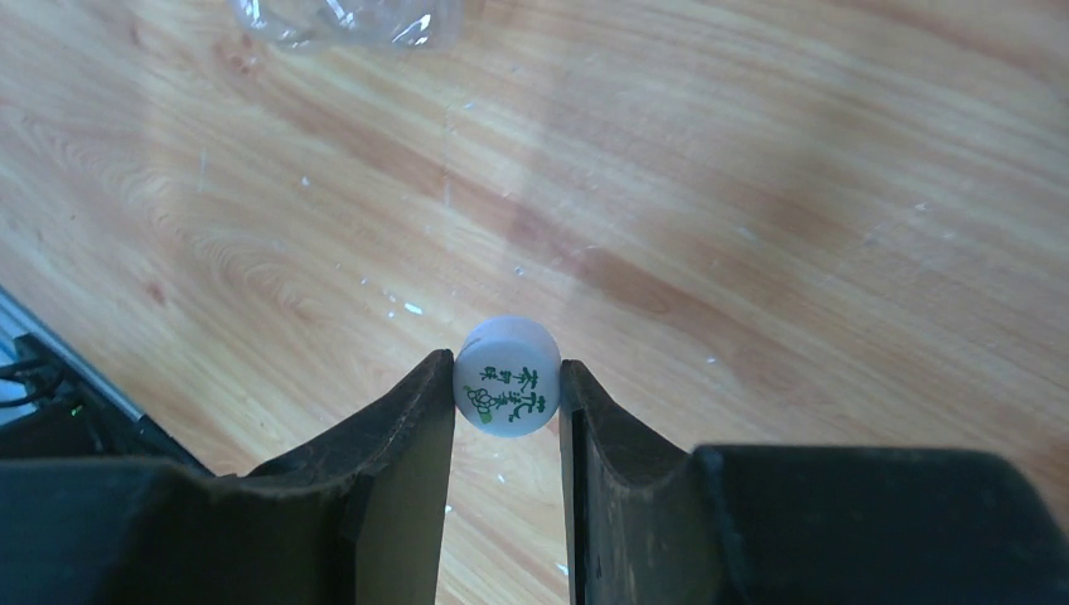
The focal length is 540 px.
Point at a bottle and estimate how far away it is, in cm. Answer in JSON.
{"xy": [305, 25], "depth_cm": 19.6}
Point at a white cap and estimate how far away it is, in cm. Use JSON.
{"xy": [506, 371], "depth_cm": 13.6}
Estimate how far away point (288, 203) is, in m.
0.23
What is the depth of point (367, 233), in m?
0.22
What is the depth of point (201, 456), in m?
0.36
